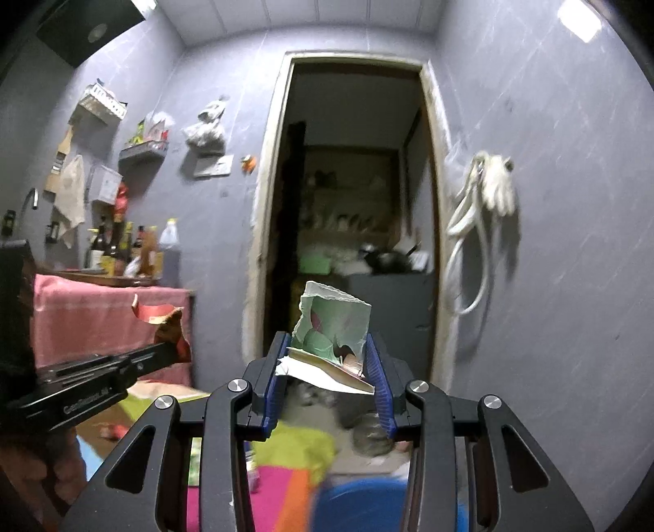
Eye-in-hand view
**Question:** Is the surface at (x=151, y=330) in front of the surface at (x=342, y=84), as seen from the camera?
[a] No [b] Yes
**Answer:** b

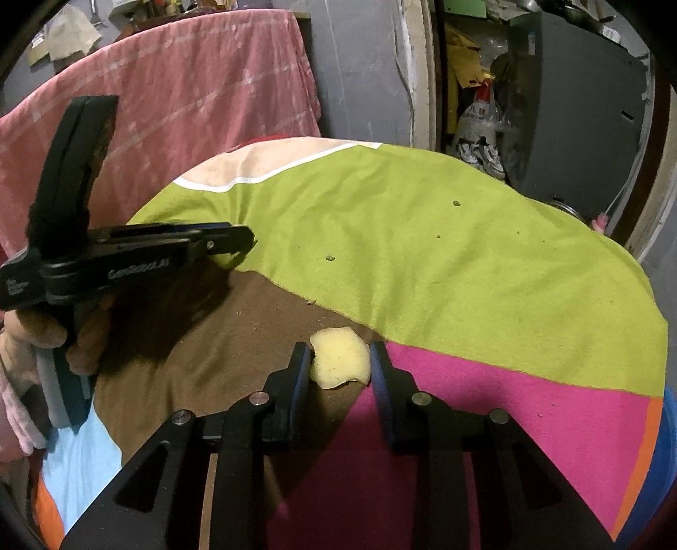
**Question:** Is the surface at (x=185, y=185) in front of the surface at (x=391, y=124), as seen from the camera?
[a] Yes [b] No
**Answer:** a

